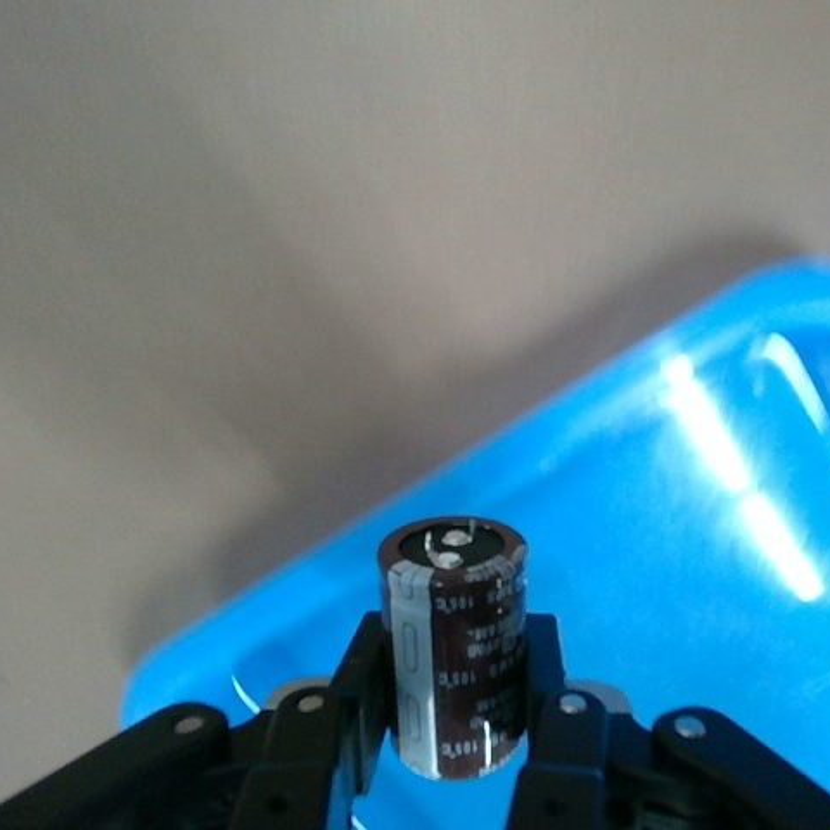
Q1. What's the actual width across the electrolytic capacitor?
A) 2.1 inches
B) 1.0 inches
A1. B

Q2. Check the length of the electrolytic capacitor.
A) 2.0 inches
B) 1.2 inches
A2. A

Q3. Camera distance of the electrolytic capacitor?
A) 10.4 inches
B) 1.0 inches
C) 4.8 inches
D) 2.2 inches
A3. C

